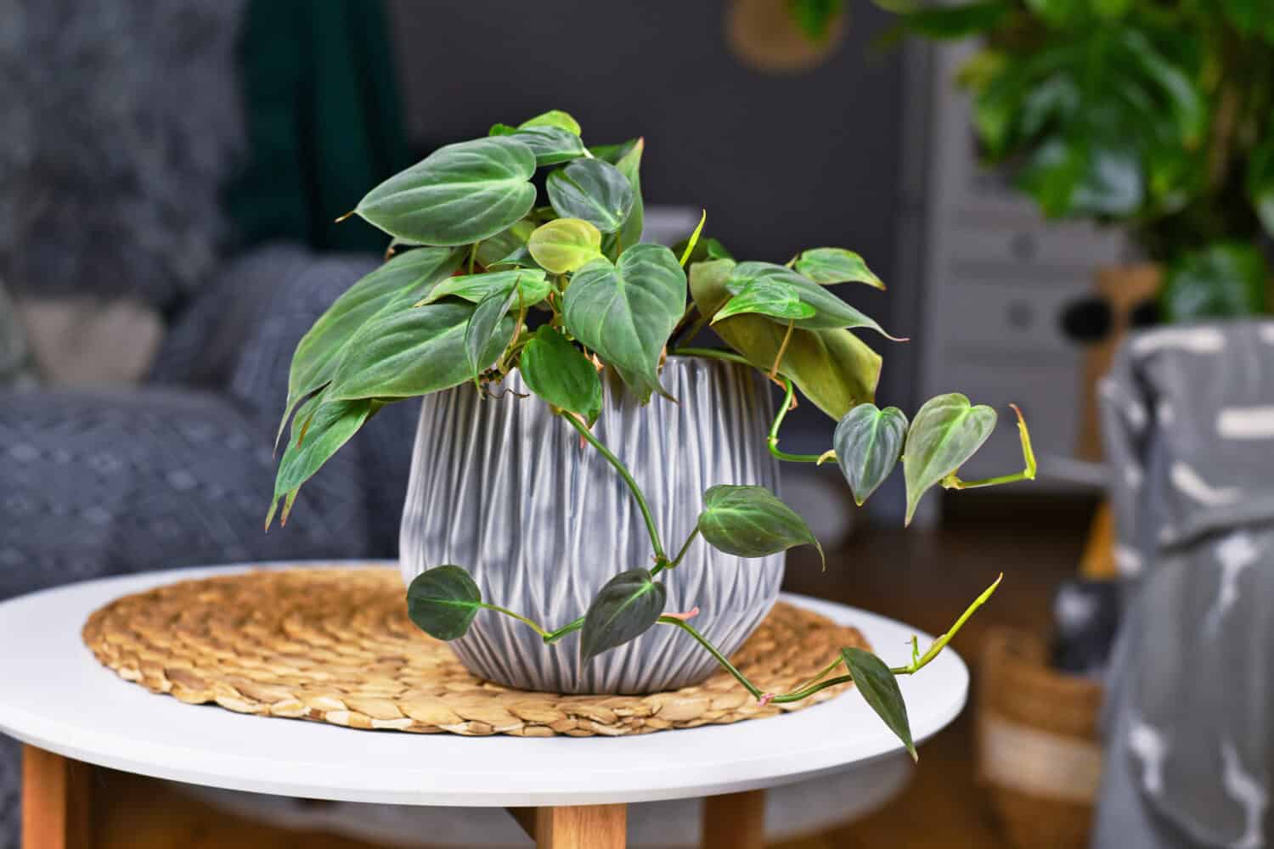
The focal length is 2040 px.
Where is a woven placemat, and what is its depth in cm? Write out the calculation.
Position in the image: (402, 663)
Edge pixels: (83, 632), (841, 688)
Size in pixels = √((841 - 83)² + (688 - 632)²) = 760 px
Actual size ≈ 38.0 cm
Distance from the camera = focal length · actual size / size in pixels = 2040 · 38.0 / 760 = 102.0 cm
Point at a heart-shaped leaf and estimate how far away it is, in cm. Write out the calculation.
Position in the image: (359, 312)
Edge pixels: (279, 423), (451, 249)
Size in pixels = √((451 - 279)² + (423 - 249)²) = 245 px
Actual size ≈ 11.5 cm
Distance from the camera = focal length · actual size / size in pixels = 2040 · 11.5 / 245 = 95.8 cm
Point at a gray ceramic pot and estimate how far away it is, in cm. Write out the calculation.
Position in the image: (591, 522)
Edge pixels: (400, 545), (775, 487)
Size in pixels = √((775 - 400)² + (545 - 487)²) = 379 px
Actual size ≈ 17.5 cm
Distance from the camera = focal length · actual size / size in pixels = 2040 · 17.5 / 379 = 94.2 cm
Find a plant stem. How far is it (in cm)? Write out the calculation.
Position in the image: (628, 481)
Edge pixels: (566, 414), (667, 559)
Size in pixels = √((667 - 566)² + (559 - 414)²) = 177 px
Actual size ≈ 7.8 cm
Distance from the camera = focal length · actual size / size in pixels = 2040 · 7.8 / 177 = 89.9 cm
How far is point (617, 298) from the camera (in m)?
0.865
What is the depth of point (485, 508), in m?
0.938
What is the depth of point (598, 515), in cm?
92.6
